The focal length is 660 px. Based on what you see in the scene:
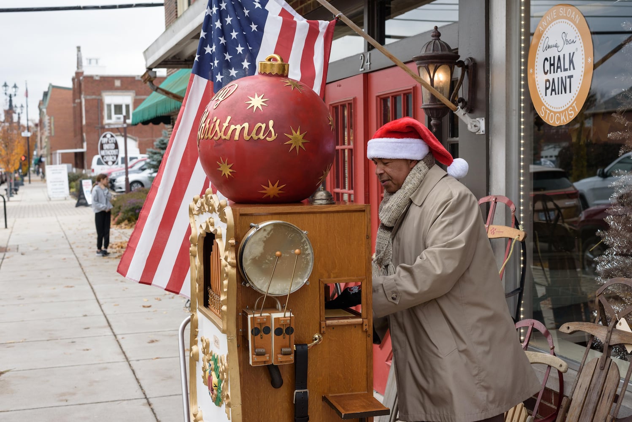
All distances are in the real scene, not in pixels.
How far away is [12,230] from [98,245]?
666 centimetres

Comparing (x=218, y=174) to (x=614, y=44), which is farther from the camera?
(x=614, y=44)

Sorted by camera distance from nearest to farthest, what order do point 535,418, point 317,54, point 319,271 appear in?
1. point 319,271
2. point 535,418
3. point 317,54

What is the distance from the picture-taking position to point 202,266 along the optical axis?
280 centimetres

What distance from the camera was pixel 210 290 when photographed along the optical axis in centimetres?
280

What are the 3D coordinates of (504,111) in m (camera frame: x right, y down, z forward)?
(1.20, -0.63, 4.19)

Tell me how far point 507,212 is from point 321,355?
2.25 meters

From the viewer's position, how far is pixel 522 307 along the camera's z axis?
4.35 metres

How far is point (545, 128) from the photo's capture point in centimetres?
416

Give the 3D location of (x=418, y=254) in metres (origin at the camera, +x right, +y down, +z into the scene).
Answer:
(0.43, 0.18, 2.75)

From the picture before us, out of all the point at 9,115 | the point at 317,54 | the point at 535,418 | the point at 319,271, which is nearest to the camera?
the point at 319,271

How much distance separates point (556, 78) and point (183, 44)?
15.4 ft

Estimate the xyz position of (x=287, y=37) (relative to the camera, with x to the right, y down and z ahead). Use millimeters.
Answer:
(-192, -1185, 4492)

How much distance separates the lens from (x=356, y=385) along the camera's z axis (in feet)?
8.10

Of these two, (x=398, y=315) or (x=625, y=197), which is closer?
(x=398, y=315)

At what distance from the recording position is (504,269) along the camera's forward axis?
423 cm

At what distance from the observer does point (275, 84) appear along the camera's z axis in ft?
8.20

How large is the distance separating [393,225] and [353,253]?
1.49 feet

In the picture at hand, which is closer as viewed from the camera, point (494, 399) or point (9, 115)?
point (494, 399)

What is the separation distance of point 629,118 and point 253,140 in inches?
94.3

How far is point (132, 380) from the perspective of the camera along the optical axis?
599 cm

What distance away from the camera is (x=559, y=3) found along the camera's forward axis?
13.1ft

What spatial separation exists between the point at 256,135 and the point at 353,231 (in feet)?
1.64
